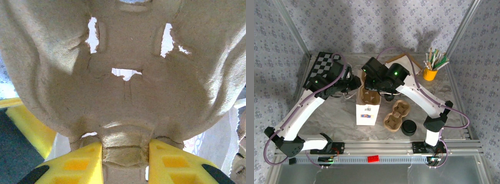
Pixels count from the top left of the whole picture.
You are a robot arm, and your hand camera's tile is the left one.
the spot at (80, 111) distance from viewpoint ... 4 inches
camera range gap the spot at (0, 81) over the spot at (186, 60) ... 18 inches
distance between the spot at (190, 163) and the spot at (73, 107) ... 3 inches
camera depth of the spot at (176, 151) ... 3 inches
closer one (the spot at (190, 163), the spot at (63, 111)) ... The spot at (190, 163)
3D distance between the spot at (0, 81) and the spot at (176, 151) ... 26 inches
